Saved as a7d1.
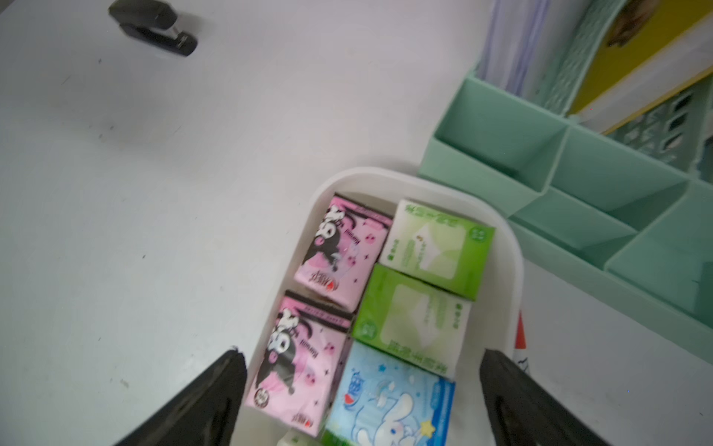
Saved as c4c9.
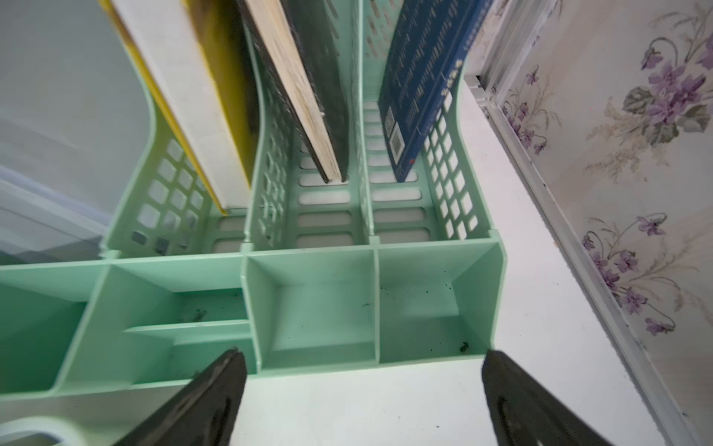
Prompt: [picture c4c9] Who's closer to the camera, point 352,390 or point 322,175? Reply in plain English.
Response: Point 352,390, I think.

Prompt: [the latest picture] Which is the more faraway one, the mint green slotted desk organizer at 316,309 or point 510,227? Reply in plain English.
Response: My answer is point 510,227.

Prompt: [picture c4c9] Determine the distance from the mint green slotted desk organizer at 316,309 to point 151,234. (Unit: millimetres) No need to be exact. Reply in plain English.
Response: ~130 millimetres

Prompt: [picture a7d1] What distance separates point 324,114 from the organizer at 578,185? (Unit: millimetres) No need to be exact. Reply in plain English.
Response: Around 257 millimetres.

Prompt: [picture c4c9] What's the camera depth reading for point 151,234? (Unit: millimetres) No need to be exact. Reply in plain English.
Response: Maybe 179 millimetres.

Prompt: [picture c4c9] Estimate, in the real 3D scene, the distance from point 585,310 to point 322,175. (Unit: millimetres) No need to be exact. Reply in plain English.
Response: My estimate is 281 millimetres.

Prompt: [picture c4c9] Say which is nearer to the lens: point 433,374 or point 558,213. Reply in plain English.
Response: The nearer one is point 433,374.

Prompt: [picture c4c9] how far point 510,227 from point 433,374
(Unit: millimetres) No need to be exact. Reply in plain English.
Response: Approximately 166 millimetres.

